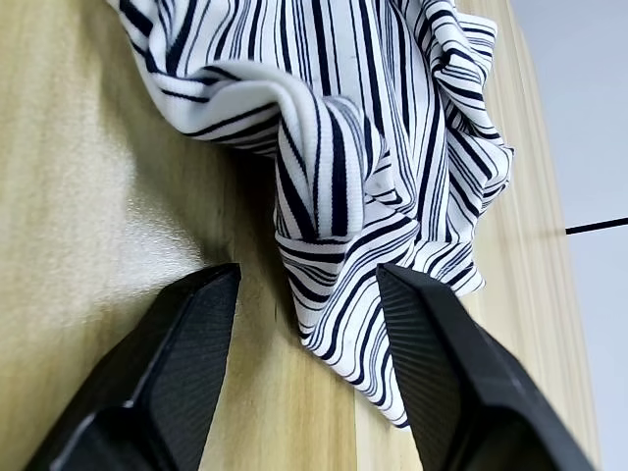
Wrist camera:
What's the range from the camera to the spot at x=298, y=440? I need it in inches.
Its depth is about 4.4 inches.
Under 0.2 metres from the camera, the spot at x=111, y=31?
Yes
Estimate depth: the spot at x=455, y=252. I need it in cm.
I'd estimate 18.6 centimetres.
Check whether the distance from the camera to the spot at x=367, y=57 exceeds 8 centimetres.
Yes
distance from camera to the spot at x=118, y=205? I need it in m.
Close to 0.079 metres.
